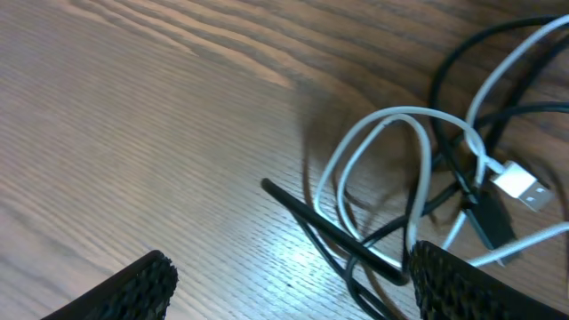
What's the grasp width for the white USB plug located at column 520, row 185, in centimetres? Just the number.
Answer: 1.4
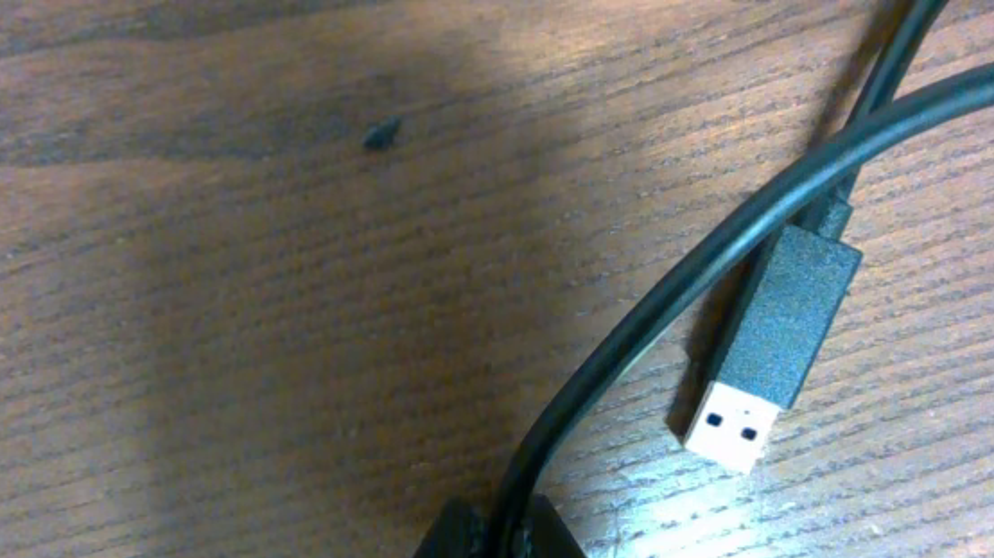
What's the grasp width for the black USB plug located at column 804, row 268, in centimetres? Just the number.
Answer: 1.4
